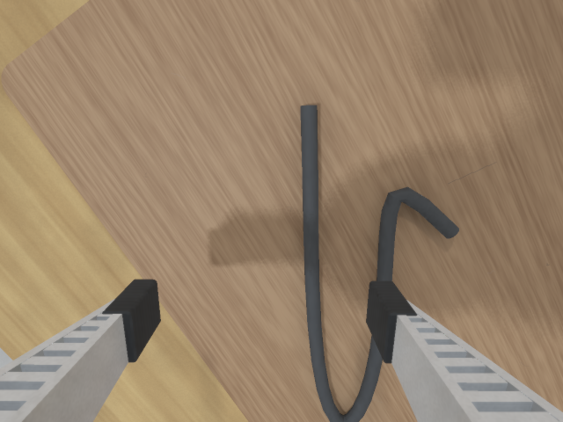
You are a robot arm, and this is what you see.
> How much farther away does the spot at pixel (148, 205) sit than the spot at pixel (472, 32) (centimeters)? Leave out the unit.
2.5
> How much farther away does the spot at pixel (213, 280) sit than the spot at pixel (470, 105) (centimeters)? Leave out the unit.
2.6
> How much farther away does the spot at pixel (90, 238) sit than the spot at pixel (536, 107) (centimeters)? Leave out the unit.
2.6
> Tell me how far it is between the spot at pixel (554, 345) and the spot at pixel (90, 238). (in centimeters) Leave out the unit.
22.2
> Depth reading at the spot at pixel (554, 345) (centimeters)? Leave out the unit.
14.7
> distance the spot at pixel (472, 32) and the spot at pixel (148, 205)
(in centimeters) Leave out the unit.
14.6
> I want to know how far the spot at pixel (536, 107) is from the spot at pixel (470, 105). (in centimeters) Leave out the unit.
2.5
